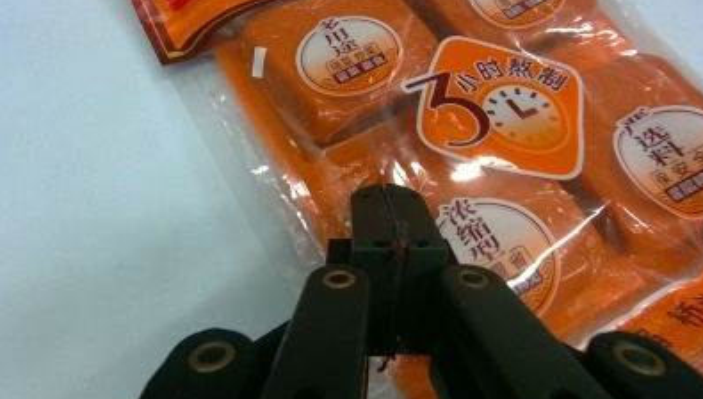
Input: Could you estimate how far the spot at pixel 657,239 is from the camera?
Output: 10.3 centimetres.
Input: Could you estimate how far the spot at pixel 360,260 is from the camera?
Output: 7.7 centimetres.
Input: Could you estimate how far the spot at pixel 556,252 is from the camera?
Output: 10.2 centimetres.
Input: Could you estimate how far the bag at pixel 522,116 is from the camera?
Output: 12.2 centimetres.
